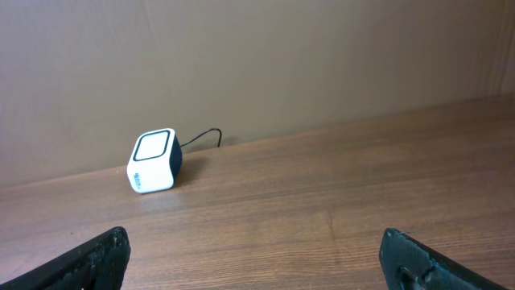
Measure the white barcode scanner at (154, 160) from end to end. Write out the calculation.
Actual size ≈ 10.8 cm
Edges: (127, 165), (181, 156)
Apparent size = √((181 − 127)² + (165 − 156)²) = 55 px
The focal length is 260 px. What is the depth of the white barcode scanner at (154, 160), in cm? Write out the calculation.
Distance = focal length × actual size ÷ apparent size = 260 × 10.8 ÷ 55 = 51.1 cm
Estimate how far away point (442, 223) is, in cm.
30.7
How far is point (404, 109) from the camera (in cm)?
61.5
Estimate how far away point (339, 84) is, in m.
0.594
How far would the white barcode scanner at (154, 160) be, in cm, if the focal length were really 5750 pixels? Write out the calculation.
Distance = focal length × actual size ÷ apparent size = 5750 × 10.8 ÷ 55 = 1129.1 cm
